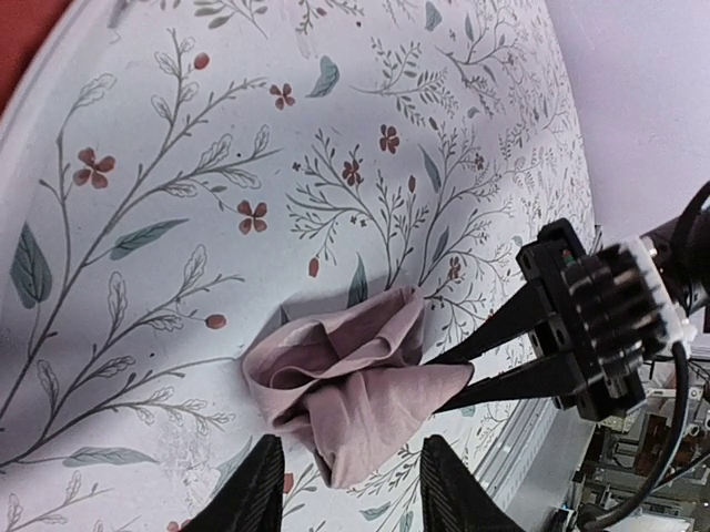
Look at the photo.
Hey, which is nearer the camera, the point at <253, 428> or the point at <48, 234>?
the point at <48, 234>
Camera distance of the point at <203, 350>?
roughly 12.8 cm
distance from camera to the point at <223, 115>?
roughly 13.1 cm
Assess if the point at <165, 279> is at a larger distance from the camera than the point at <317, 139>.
no
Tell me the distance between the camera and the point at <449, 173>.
roughly 23.8 cm
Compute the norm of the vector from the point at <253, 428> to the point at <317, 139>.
roughly 12.8 cm
